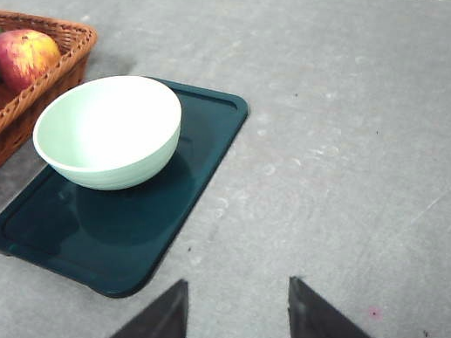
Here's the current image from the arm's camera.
If an object at the centre and the brown woven basket at x=11, y=114 were listed from left to right, would the brown woven basket at x=11, y=114 be listed before or after the centre object? Format: JSON
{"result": "before"}

Should a person facing the camera turn left to look at the tray at x=105, y=240? Format: JSON
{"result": "no"}

